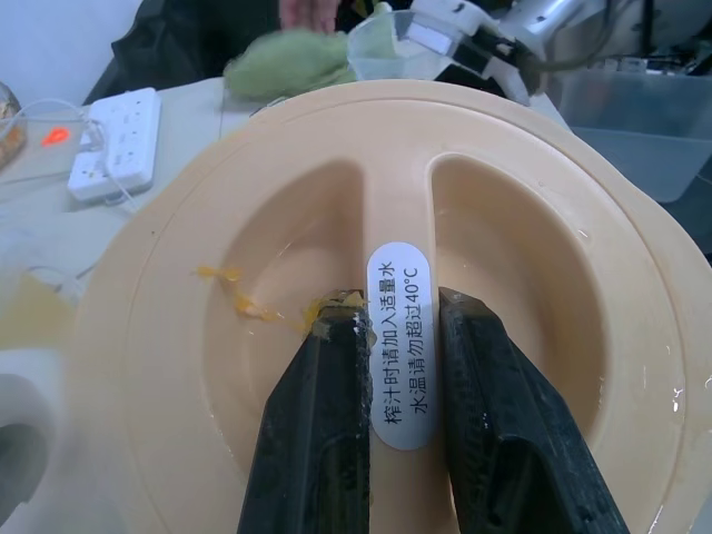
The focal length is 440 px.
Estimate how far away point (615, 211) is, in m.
0.107
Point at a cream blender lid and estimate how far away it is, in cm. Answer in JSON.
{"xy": [168, 368], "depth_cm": 9.5}
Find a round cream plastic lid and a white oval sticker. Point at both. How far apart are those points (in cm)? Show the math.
Round cream plastic lid: pixel (213, 335), depth ≈ 10.0 cm
White oval sticker: pixel (397, 335), depth ≈ 8.7 cm
Gap across the image ≈ 4.1 cm
Depth gap = 10.0 - 8.7 = 1.3 cm
Straight-line distance = √(gap across the image² + depth gap²) = √(4.1² + 1.3²) = 4.3 cm
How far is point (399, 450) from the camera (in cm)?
7.9
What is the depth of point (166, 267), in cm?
10.3
